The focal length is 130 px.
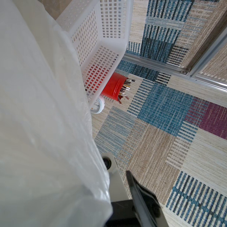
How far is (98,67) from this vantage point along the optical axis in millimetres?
474

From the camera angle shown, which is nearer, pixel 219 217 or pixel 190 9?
pixel 190 9

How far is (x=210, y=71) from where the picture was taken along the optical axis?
0.69 m

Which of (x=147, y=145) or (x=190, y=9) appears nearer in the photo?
(x=190, y=9)

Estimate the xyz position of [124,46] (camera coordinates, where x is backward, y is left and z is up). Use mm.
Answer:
(-494, -34, 238)

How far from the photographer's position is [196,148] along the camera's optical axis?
670 millimetres

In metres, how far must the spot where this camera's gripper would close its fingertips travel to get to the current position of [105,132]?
0.63

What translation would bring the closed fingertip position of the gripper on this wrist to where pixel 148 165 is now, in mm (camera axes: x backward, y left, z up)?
(-567, -177, -183)

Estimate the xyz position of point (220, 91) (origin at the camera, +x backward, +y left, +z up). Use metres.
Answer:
(-0.730, -0.483, 0.100)

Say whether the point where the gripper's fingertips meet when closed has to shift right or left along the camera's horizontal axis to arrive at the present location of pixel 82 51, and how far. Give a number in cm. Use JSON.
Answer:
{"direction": "left", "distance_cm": 8.7}

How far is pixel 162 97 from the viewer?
74.7 cm

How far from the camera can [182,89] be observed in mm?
749

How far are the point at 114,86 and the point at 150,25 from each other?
1.058ft

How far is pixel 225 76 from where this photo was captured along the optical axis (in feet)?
2.24

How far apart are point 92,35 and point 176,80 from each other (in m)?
0.52

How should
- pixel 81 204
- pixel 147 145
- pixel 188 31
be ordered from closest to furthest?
1. pixel 81 204
2. pixel 188 31
3. pixel 147 145

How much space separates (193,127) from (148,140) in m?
0.20

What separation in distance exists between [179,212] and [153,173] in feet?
0.50

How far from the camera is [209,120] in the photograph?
2.293 ft

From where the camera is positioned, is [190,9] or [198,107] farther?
[198,107]

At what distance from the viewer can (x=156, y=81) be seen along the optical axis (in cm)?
77.3

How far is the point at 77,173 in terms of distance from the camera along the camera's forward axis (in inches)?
3.40

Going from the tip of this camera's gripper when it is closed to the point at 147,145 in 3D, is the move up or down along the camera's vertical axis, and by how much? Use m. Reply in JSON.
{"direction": "down", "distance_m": 0.096}

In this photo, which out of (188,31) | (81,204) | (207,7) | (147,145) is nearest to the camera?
(81,204)

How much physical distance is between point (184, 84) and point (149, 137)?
31.5 cm

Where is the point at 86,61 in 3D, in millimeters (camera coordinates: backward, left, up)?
(-464, 104, 184)

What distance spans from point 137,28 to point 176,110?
0.42m
